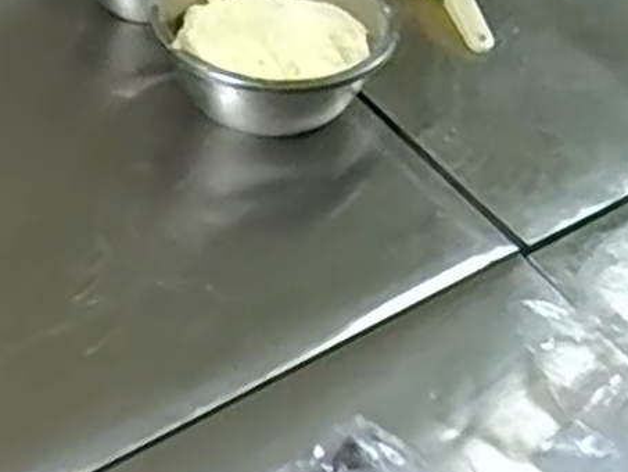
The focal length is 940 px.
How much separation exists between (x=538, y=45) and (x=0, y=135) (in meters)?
0.655

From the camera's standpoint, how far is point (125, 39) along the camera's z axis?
1153mm

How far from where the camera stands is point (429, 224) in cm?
94.7

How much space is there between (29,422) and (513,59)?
0.725 m

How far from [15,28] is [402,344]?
2.184 ft

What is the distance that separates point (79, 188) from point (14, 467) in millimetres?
305

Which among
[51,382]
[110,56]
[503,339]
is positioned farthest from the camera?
[110,56]

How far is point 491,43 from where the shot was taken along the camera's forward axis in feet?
3.803

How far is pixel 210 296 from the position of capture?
2.785ft

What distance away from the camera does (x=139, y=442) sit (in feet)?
2.418

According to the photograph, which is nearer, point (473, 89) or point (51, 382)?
point (51, 382)

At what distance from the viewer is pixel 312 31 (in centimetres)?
104.2

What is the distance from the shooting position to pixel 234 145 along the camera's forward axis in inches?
40.68

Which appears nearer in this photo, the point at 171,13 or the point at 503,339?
the point at 503,339

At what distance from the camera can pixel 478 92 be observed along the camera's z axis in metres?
1.098

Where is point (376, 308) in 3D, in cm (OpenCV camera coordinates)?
(5.7, 6.7, 87.3)

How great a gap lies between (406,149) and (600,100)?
269mm

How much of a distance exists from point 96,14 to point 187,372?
55.7 cm

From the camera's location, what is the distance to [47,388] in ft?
2.470

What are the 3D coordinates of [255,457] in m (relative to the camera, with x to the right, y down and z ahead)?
(-0.046, 0.174, 0.743)

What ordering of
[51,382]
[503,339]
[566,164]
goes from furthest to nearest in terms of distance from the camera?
1. [566,164]
2. [503,339]
3. [51,382]

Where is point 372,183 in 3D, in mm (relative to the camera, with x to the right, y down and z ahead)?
(61, -55, 1002)

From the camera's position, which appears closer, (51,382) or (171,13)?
(51,382)
